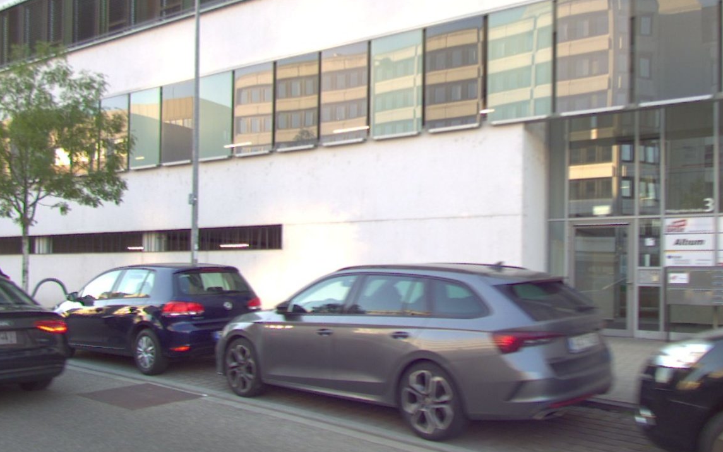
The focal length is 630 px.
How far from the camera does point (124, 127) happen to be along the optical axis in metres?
13.4

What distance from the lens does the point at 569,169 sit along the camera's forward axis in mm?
12693

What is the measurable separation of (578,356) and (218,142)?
1313cm

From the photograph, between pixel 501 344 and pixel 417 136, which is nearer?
pixel 501 344

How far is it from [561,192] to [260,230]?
25.2 feet

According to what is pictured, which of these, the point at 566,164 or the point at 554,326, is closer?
the point at 554,326

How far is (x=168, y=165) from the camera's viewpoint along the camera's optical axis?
57.7 feet

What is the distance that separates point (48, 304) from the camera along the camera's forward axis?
253 inches

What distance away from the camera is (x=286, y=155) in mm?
15303

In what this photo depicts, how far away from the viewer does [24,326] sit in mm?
6189

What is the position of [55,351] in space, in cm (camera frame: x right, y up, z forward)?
(-298, -120, 628)

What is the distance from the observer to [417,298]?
5.61 metres

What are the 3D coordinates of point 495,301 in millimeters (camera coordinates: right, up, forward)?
(1086, -593, 5006)

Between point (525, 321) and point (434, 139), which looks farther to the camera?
point (434, 139)

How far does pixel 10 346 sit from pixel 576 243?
1010 centimetres

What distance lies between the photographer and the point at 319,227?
47.8ft

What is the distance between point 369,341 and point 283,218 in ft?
32.2

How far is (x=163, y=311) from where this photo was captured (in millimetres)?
8349

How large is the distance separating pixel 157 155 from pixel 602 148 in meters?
12.1

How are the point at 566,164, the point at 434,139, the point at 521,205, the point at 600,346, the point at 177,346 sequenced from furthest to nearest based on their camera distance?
the point at 566,164 > the point at 434,139 > the point at 521,205 > the point at 177,346 > the point at 600,346

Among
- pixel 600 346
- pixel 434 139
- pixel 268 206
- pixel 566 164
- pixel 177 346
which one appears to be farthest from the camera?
pixel 268 206

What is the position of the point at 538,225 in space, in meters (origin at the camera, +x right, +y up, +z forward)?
(3.56, 0.01, 12.45)

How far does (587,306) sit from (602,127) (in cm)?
1260
